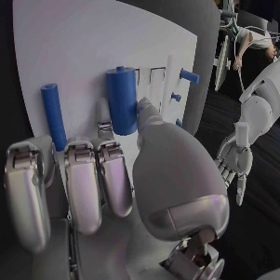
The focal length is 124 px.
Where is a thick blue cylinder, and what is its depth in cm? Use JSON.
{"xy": [122, 99], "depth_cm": 12.9}
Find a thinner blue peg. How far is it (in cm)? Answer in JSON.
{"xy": [53, 113], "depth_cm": 8.9}
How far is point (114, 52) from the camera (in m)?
0.14
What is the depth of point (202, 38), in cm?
34.8
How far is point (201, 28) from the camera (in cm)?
32.0
